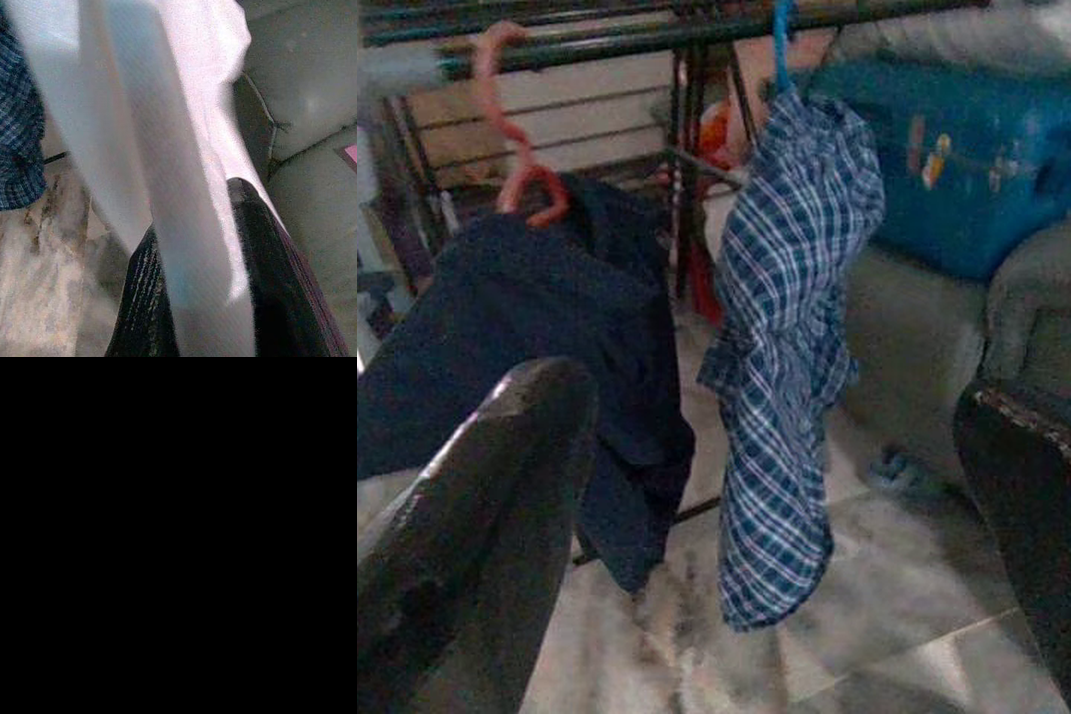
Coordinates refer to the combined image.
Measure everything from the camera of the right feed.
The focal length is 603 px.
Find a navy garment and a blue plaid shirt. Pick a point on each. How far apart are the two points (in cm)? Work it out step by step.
Navy garment: pixel (544, 328), depth: about 36.6 cm
Blue plaid shirt: pixel (784, 343), depth: about 44.2 cm
Offset in the image plane: about 15.1 cm
Depth offset = 44.2 - 36.6 = 7.6 cm
Straight-line distance = sqrt(offset in the image plane^2 + depth offset^2) = sqrt(15.1^2 + 7.6^2) = 16.9 cm
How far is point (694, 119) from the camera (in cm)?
118.2
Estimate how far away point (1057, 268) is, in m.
0.681
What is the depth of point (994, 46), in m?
0.830
